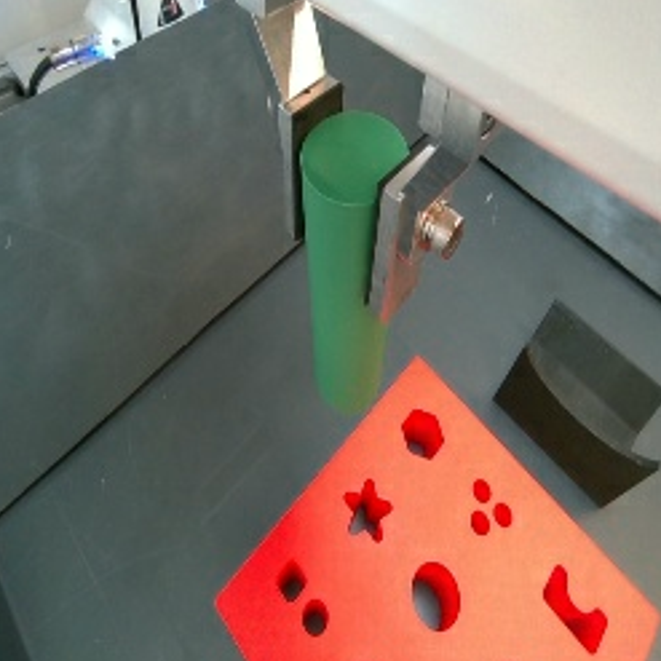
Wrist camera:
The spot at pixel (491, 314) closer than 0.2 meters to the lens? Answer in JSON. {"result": false}
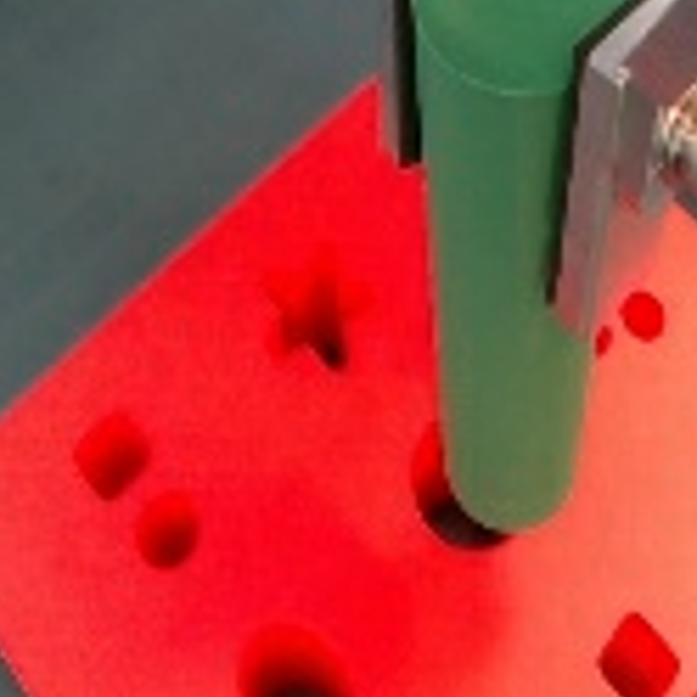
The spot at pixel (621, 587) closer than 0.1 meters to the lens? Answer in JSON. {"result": false}
